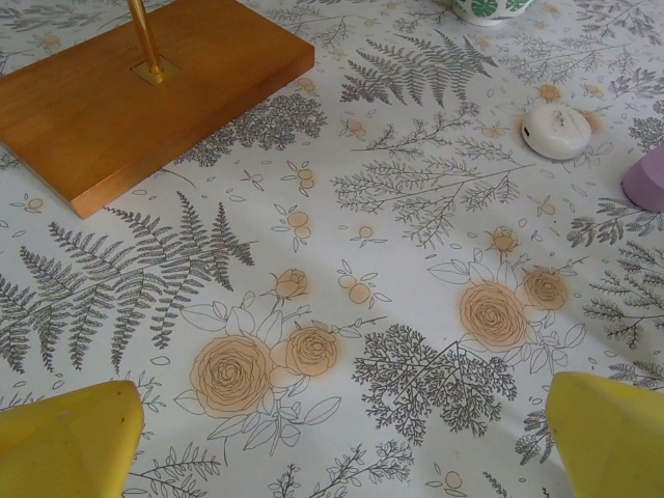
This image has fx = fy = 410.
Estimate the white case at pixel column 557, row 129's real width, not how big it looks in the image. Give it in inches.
Best guess: 1.9 inches.

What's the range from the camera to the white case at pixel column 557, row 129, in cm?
29.2 centimeters.

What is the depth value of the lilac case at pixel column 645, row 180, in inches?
Somewhere near 10.8 inches.

